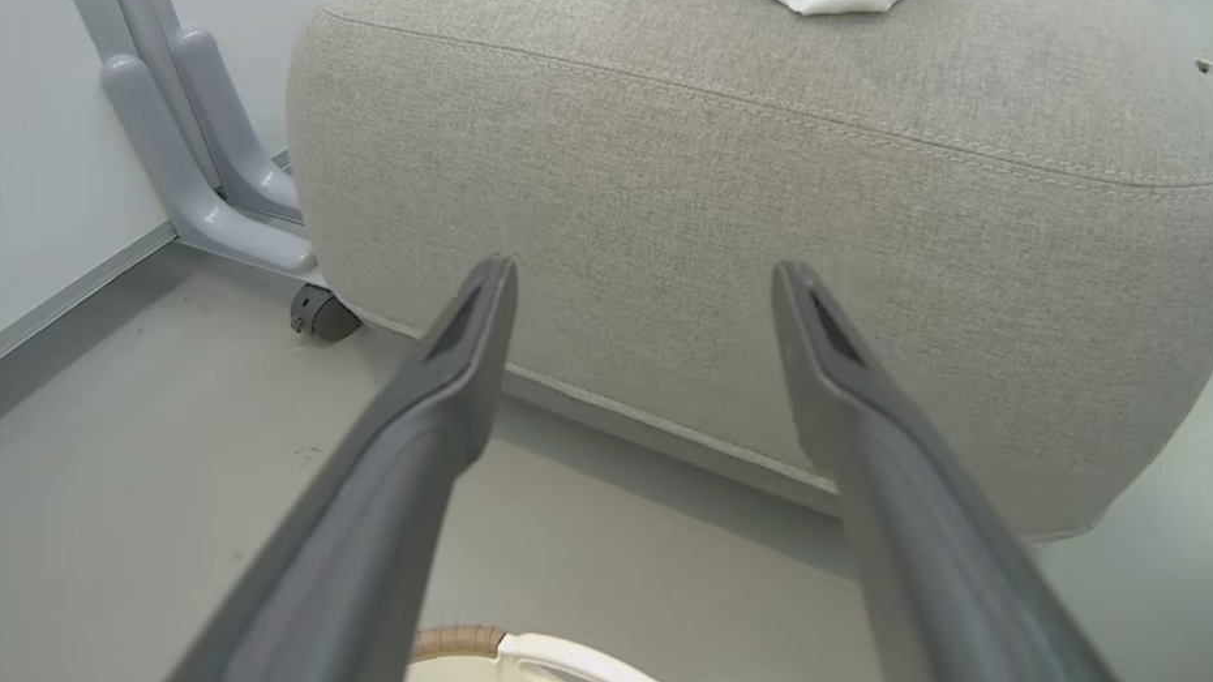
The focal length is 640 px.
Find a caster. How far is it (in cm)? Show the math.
Position in the image: (320, 316)
Edge pixels: (296, 295), (341, 338)
Span in pixels = √((341 − 296)² + (338 − 295)²) = 62 px
True span ≈ 5.4 cm
Distance = focal length × true span / span in pixels = 640 × 5.4 / 62 = 55.7 cm
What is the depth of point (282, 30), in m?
0.648
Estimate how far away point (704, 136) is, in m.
0.298
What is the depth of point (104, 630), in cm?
38.0
